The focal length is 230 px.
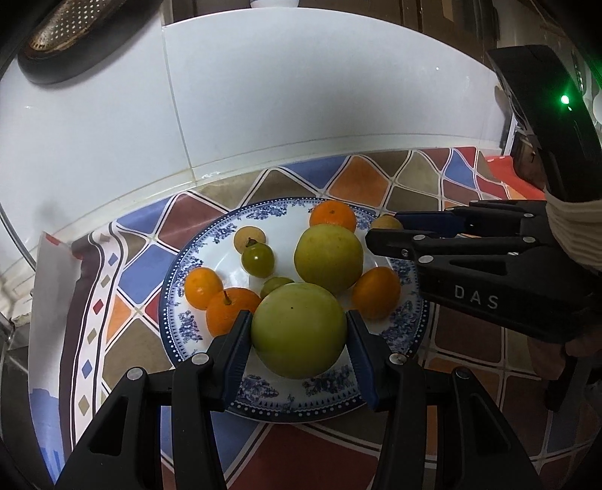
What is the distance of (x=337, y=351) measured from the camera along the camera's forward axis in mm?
99

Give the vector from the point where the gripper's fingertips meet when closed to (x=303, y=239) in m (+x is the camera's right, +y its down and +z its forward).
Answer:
(0.004, -0.046, 0.029)

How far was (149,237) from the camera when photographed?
0.240 m

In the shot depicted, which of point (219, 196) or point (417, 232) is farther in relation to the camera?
point (219, 196)

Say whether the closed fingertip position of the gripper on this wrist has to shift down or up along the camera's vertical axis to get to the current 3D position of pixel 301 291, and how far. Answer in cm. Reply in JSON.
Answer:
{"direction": "up", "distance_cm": 1.9}

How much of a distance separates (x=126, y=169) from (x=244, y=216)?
0.164 m

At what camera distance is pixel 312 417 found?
10.3 centimetres

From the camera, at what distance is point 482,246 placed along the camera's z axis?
0.078 metres

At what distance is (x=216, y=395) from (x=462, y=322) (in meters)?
0.179

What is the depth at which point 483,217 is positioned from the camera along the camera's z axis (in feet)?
0.376

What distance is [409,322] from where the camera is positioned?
14.2cm

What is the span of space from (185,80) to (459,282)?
0.932ft

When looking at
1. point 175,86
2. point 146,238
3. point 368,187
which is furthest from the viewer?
point 368,187

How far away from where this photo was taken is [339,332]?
100 millimetres

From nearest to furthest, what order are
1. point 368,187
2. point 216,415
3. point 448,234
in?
point 216,415, point 448,234, point 368,187

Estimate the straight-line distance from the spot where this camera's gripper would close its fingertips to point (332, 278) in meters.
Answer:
0.038

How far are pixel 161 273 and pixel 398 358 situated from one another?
22.2 centimetres

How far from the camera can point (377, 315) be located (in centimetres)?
14.6

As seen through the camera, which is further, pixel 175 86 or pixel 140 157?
pixel 140 157

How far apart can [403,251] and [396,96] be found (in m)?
0.277

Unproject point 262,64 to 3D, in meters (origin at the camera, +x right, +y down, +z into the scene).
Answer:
(-0.040, -0.210, 0.188)

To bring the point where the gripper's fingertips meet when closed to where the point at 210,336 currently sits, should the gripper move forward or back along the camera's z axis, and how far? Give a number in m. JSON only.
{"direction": "forward", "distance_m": 0.020}

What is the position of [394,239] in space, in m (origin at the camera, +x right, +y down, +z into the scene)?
(0.059, -0.010, 0.133)

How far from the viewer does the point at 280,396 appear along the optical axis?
0.116 metres

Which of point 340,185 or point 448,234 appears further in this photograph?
point 340,185

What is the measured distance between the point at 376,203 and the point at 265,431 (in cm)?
25.9

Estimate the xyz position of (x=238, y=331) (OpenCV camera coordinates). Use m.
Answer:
(-0.026, 0.033, 0.094)
